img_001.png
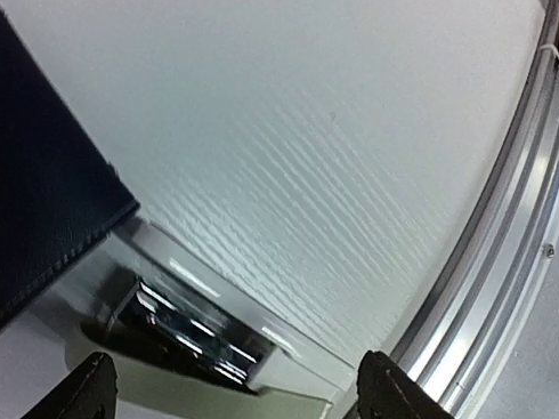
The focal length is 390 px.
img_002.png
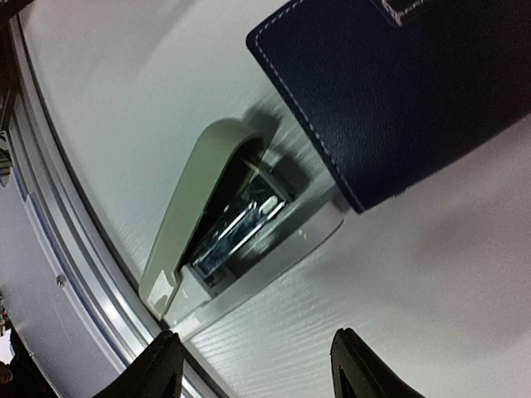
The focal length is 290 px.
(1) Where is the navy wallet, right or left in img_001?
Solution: left
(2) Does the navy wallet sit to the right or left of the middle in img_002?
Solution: right
